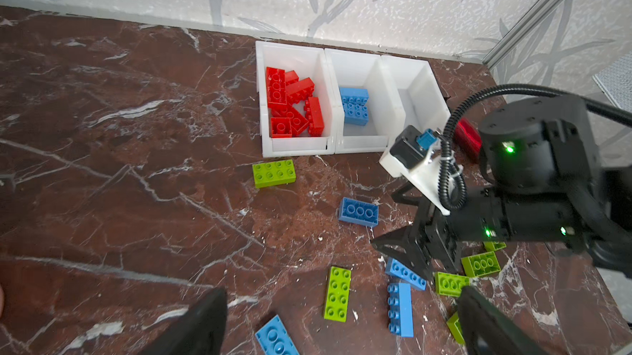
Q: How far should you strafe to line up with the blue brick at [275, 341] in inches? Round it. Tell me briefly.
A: Roughly 3 in to the left.
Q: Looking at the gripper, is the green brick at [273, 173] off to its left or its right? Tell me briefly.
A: Easy: left.
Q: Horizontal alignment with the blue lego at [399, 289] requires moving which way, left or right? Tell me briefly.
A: Right!
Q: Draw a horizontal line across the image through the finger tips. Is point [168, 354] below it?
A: Yes.
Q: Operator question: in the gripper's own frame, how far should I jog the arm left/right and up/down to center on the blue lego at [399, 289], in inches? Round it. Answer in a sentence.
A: The gripper should go 3 in to the right and 9 in down.
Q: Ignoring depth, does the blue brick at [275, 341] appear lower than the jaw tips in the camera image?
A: Yes.
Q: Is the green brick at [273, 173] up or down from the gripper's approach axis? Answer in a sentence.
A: The gripper should go down.
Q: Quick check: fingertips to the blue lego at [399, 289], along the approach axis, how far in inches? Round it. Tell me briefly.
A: Roughly 7 in ahead of the tips.
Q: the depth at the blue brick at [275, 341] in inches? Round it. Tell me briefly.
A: Somewhere near 12 in.
